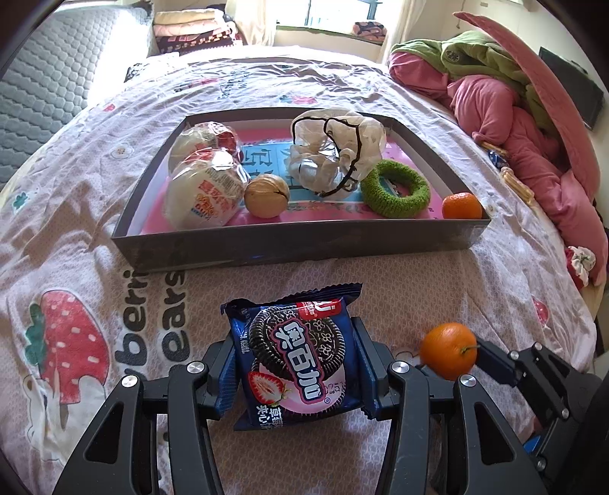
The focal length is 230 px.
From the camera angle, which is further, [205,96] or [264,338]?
[205,96]

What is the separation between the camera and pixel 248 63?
0.558 metres

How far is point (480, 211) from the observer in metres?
0.163

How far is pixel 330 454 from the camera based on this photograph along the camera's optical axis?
93 millimetres

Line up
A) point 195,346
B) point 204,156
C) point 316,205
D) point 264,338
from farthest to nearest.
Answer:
point 316,205 > point 204,156 > point 195,346 > point 264,338

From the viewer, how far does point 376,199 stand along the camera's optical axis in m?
0.182

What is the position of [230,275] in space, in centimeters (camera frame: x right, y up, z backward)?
(-4.6, -0.9, -14.8)

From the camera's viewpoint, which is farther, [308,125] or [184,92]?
[184,92]

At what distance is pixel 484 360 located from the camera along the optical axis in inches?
4.16

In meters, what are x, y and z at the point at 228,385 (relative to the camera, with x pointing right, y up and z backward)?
(-0.027, -0.047, -0.078)

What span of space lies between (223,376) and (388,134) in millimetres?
361

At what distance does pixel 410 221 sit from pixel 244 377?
135 millimetres

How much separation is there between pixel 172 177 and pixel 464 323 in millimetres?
232

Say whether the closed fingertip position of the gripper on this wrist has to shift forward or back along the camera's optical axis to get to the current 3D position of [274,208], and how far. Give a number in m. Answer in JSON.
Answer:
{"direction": "forward", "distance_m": 0.031}

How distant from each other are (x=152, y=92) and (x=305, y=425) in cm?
66.8

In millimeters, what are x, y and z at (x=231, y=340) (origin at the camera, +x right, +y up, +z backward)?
(-30, -35, -96)

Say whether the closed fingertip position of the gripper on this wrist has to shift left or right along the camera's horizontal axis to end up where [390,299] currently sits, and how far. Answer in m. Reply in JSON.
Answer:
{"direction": "right", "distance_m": 0.060}

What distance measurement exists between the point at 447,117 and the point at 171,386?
2.761ft

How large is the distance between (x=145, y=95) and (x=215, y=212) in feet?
1.715

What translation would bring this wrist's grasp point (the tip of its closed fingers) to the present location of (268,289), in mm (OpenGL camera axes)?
(-20, 17, -13)

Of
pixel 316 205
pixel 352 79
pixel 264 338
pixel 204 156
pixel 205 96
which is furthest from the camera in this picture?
pixel 352 79

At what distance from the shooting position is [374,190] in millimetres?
182

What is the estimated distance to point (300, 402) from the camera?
8.3 centimetres

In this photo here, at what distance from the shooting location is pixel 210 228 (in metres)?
0.126

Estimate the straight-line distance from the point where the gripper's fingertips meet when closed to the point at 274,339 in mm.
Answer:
39

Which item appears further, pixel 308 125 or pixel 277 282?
pixel 308 125

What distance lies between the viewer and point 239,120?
0.267 meters
